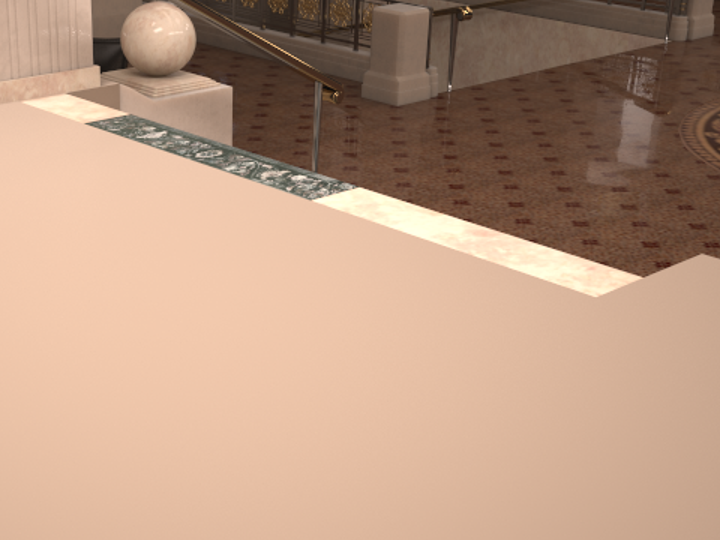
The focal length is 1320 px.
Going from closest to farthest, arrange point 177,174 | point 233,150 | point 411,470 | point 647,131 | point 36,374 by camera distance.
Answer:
1. point 411,470
2. point 36,374
3. point 177,174
4. point 233,150
5. point 647,131

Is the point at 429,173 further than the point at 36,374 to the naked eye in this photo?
Yes

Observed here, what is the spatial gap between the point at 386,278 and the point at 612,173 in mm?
5379

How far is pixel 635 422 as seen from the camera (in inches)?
165

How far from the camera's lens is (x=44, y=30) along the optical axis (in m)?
7.78

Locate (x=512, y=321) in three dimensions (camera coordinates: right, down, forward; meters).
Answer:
(0.56, 0.19, 4.93)

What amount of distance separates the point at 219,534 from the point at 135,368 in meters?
1.08

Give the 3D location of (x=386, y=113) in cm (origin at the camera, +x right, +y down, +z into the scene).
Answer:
(22, -136, 1179)

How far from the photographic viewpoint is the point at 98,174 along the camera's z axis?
253 inches

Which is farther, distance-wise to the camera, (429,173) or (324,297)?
(429,173)

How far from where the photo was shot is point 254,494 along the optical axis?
12.0 ft

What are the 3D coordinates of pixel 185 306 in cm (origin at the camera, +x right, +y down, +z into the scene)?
(-65, 14, 491)

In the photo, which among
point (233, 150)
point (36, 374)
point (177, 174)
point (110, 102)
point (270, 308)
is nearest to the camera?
point (36, 374)

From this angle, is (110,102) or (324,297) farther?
(110,102)

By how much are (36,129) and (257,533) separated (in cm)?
425

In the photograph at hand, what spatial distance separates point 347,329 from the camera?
15.7ft

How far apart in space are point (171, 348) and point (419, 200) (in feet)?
16.7

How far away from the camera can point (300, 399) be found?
4.23 meters

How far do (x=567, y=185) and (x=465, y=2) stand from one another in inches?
305

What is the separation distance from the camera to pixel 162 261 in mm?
5346

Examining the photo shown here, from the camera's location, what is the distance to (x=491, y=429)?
410 centimetres

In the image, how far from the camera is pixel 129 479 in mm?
3693

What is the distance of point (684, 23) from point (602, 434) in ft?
39.2
